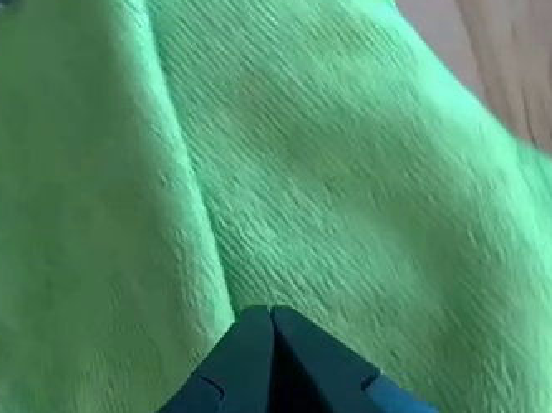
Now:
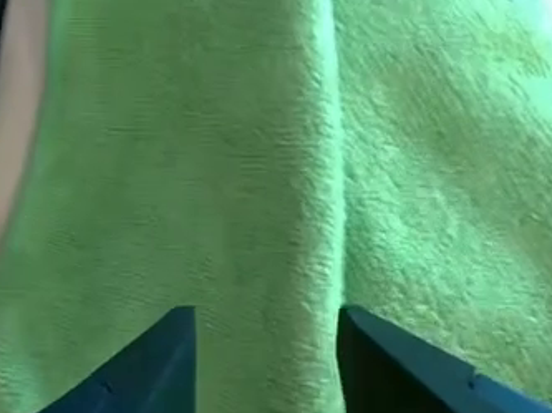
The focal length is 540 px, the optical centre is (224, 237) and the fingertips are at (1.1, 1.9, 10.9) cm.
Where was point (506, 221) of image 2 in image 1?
[360, 200]
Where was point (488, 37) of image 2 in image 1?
[306, 34]
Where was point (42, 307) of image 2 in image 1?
[22, 364]
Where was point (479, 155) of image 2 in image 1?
[324, 148]
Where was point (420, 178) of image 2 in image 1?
[276, 182]
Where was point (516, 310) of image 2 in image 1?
[384, 277]
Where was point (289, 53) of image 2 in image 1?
[130, 114]
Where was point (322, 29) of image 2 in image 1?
[152, 81]
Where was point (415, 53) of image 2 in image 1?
[244, 73]
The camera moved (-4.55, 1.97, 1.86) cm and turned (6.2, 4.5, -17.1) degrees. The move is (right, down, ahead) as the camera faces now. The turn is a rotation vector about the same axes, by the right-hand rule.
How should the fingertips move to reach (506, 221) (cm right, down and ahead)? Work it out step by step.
Same point in image 1: (360, 200)
Lens distortion: small
Without the rotation = (360, 200) rotated by (-6.2, -4.5, 17.1) degrees = (313, 293)
Parallax in x = 313 - 506 = -193 px
Pixels from centre = 313 - 224 = 89 px
Depth = (focal length · move right - pixels from centre · move ahead) / parallax = (540 · (-4.55) - 89 · 1.86) / (-193) = (-2457 - 165.54) / (-193) = -2622.54 / (-193) = 13.6 cm
Right of the camera = (x - centre x) · depth / focal length = (506 - 224) · 13.6 / 540 = 7.1 cm
Down from the camera = (y - centre y) · depth / focal length = (221 - 237) · 13.6 / 540 = -0.4 cm
From the fingertips = (right, down, depth) - fingertips = (7.1, -0.4, 13.6) - (1.1, 1.9, 10.9) = (6.0, -2.3, 2.7) cm
Between the fingers? no
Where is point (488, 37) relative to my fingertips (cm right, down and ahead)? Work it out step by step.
Same point in image 1: (306, 34)
Lens distortion: small
Without the rotation = (306, 34) rotated by (-6.2, -4.5, 17.1) degrees = (307, 125)
Parallax in x = 307 - 488 = -181 px
Pixels from centre = 307 - 224 = 83 px
Depth = (focal length · move right - pixels from centre · move ahead) / parallax = (540 · (-4.55) - 83 · 1.86) / (-181) = (-2457 - 154.38) / (-181) = -2611.38 / (-181) = 14.4 cm
Right of the camera = (x - centre x) · depth / focal length = (488 - 224) · 14.4 / 540 = 7.0 cm
Down from the camera = (y - centre y) · depth / focal length = (37 - 237) · 14.4 / 540 = -5.3 cm
From the fingertips = (right, down, depth) - fingertips = (7.0, -5.3, 14.4) - (1.1, 1.9, 10.9) = (5.9, -7.2, 3.5) cm
Between the fingers? no
